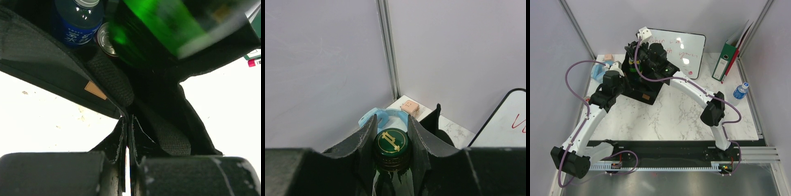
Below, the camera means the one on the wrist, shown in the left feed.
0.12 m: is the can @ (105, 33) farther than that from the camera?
yes
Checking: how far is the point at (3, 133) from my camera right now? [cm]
The point at (3, 133) sits about 30.6 cm away.
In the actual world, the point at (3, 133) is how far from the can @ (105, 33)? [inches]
Somewhere around 9.6 in.
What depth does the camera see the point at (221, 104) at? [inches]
Roughly 21.4 in from the viewpoint.
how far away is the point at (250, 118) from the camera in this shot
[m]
It's 0.599 m away.
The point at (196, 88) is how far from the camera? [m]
It's 0.505 m away.
